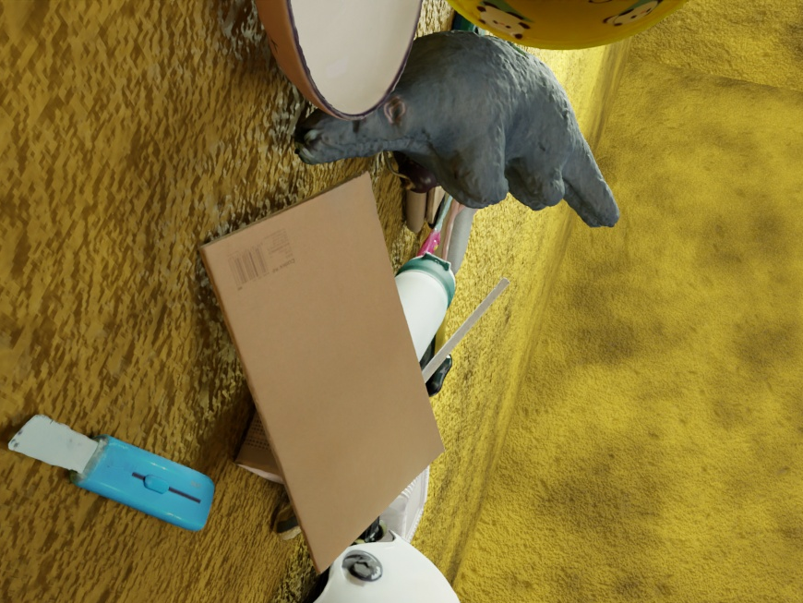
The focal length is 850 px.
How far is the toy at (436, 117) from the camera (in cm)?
61.9
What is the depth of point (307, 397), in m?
0.528
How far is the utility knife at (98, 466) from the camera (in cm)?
43.0
